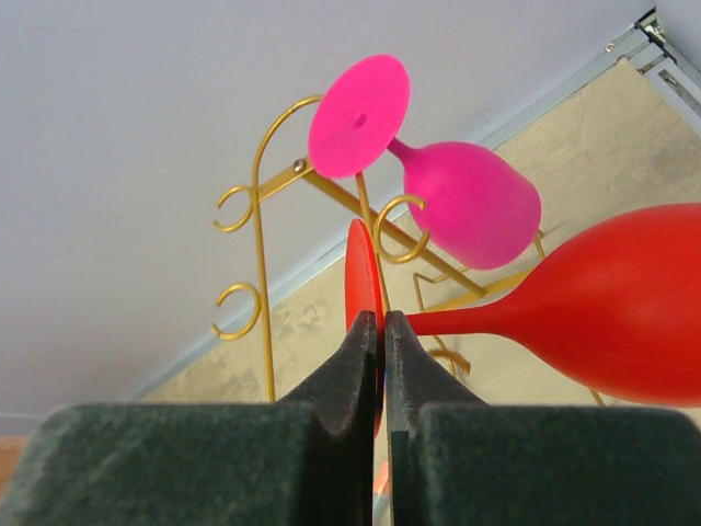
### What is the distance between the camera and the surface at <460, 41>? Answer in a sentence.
In this image, the depth of the surface at <460, 41> is roughly 50.4 centimetres.

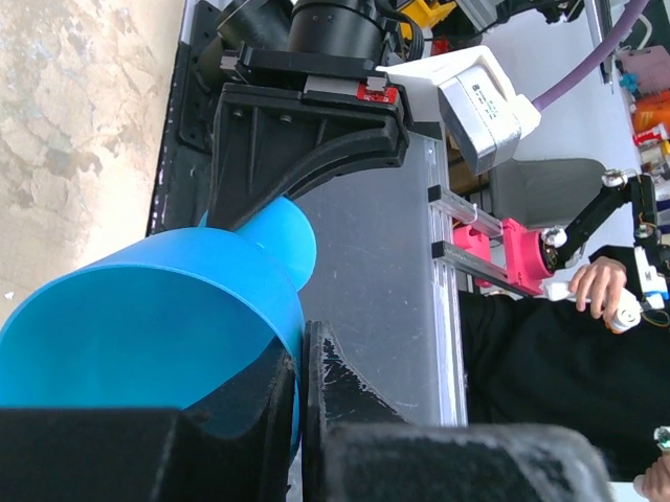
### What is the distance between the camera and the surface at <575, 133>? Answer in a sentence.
In this image, the depth of the surface at <575, 133> is roughly 237.8 centimetres.

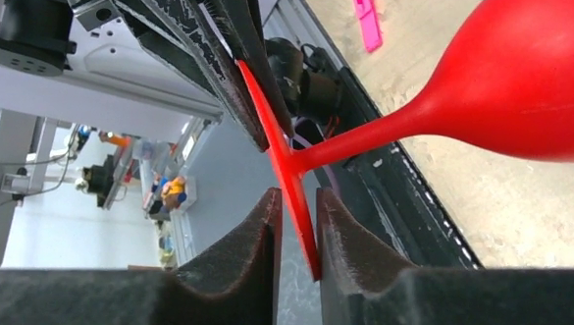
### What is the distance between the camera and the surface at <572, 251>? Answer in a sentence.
In this image, the depth of the surface at <572, 251> is roughly 33.3 centimetres.

